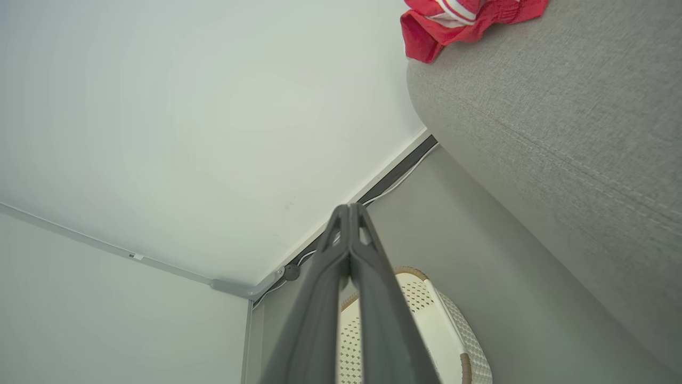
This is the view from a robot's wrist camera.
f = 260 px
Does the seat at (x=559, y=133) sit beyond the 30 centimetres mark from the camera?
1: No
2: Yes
1
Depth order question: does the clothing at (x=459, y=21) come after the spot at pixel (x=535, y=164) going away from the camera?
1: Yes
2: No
1
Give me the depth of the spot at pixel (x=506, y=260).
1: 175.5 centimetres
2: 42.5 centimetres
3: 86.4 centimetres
2
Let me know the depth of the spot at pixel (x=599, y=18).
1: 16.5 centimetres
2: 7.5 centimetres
1
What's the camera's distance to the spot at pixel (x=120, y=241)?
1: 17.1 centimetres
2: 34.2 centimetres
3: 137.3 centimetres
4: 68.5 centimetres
4
